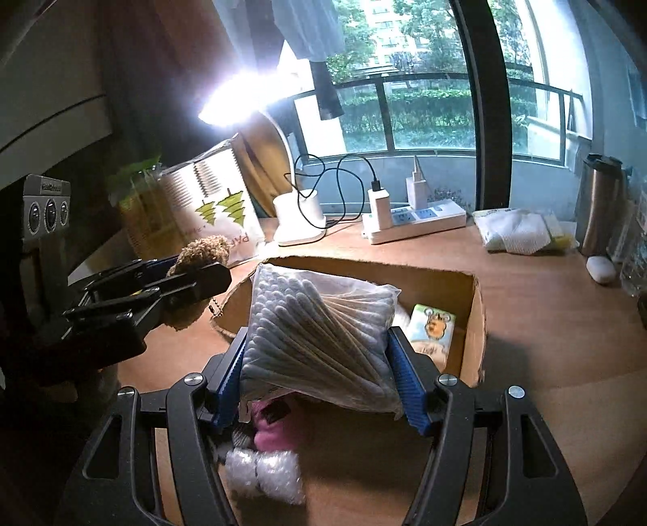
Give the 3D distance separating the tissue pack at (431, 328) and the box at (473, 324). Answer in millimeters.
approximately 44 millimeters

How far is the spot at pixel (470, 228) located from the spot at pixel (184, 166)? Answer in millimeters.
approximately 516 millimeters

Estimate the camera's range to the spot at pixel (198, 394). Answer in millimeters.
approximately 68 millimeters

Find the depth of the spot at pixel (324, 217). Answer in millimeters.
approximately 515 millimeters

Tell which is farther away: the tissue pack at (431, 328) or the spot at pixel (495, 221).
the spot at pixel (495, 221)

